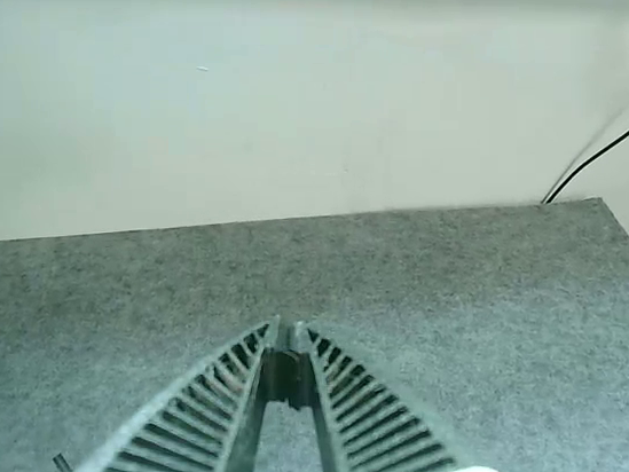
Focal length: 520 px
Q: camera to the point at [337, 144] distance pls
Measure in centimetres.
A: Roughly 39.3 centimetres.
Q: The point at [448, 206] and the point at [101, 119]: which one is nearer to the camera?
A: The point at [101, 119].
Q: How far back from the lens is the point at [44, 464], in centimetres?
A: Roughly 32.0 centimetres.
